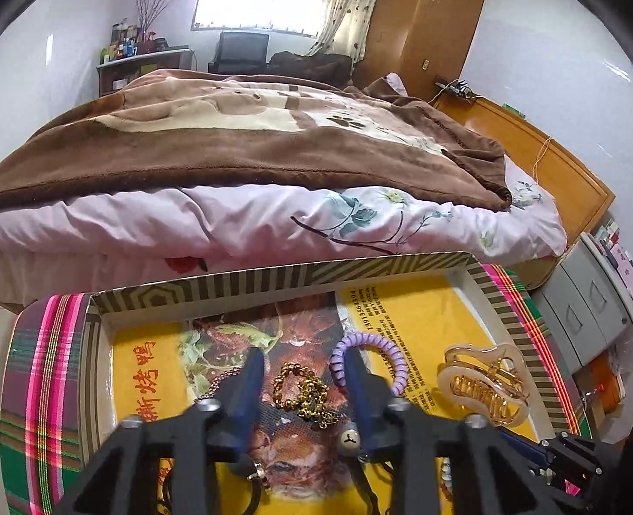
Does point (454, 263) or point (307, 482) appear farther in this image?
point (454, 263)

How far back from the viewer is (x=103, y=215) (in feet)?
0.90

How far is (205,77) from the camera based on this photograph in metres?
1.14

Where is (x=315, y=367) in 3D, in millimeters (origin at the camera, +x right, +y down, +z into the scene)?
(0, 68, 154)

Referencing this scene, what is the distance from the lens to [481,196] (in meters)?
0.68

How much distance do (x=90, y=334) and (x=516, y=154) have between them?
1.77 meters

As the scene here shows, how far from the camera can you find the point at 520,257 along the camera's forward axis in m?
0.62

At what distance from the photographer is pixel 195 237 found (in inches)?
12.97

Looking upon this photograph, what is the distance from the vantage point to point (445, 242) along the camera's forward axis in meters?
0.46

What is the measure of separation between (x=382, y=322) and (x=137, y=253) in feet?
1.07

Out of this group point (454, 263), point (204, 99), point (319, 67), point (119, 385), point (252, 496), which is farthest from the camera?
point (319, 67)

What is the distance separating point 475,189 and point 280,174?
63.5cm

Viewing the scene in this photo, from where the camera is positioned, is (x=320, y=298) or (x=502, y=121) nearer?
(x=320, y=298)

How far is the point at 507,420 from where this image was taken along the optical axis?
0.13 meters

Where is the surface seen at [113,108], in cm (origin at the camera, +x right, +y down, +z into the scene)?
(-54.5, -43.6, 47.8)

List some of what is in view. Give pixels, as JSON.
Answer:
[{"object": "gold bracelet", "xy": [304, 390]}]

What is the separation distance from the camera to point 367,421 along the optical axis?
0.230 ft

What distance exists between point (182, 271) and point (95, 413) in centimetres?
29.3
